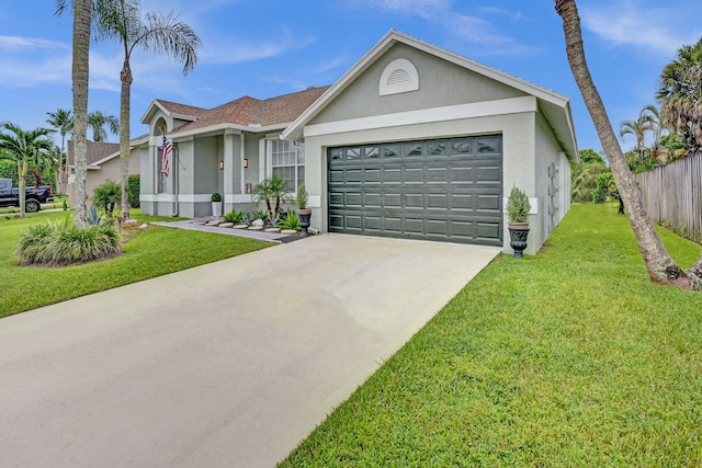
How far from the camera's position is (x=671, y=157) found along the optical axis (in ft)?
69.3

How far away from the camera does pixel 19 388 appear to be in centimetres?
298

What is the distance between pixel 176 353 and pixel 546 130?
962cm

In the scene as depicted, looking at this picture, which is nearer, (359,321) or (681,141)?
(359,321)

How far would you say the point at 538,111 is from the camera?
26.7 ft

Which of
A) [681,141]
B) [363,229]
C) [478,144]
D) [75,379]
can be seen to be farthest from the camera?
[681,141]

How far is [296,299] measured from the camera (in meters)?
5.17

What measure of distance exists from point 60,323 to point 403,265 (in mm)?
5027

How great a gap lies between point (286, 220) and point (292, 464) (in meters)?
9.62

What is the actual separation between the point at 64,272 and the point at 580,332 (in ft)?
25.7

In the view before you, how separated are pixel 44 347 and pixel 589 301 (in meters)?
5.99

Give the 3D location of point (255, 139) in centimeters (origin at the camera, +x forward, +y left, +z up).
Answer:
(1420, 357, 351)

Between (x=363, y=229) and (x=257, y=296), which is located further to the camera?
(x=363, y=229)

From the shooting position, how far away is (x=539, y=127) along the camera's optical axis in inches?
326

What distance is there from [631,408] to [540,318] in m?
1.61

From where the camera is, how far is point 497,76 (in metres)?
7.79

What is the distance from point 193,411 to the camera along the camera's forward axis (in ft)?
8.66

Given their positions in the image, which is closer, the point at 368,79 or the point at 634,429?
the point at 634,429

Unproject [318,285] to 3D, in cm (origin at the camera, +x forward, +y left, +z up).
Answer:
(585, 50, -79)

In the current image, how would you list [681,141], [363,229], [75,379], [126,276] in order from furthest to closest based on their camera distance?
1. [681,141]
2. [363,229]
3. [126,276]
4. [75,379]

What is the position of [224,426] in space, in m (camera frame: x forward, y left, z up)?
(2.47, 0.82, -1.25)

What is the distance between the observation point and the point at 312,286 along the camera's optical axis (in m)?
5.79

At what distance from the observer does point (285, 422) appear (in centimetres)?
253
